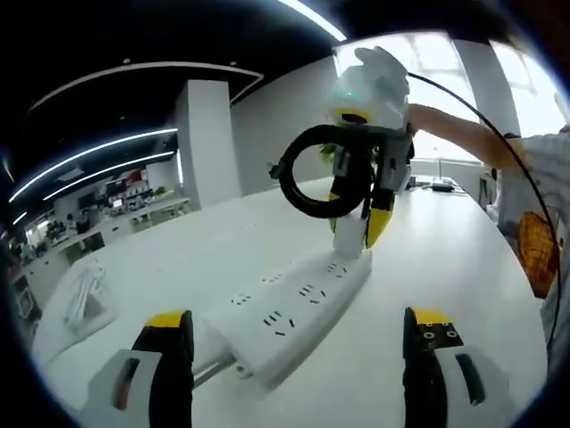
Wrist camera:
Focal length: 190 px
<question>How far back from the lens is the white desk at (x=445, y=267) (cm)? Just the number.</question>
<answer>19.7</answer>
<question>I want the one farther from the camera, the white charger at (x=349, y=234) or the white power strip at (x=289, y=312).</question>
<answer>white charger</answer>
<question>Estimate how far from the lens point (x=310, y=185) is. Answer in cm. Just the number.</question>
<answer>118.3</answer>
<question>Is it point (x=318, y=182) or point (x=218, y=315) that's farther from the camera?</question>
<answer>point (x=318, y=182)</answer>
<question>Where along the depth axis is point (x=142, y=184), counting from the camera (cm)? Just the number.</question>
<answer>357.4</answer>
<question>Distance between the white desk at (x=445, y=267) and the white charger at (x=349, y=234) please
Answer in cm. Just the number.</question>
<answer>15.7</answer>
<question>From this vantage point, how far off is point (x=207, y=131) (cm)? Just the number.</question>
<answer>252.8</answer>
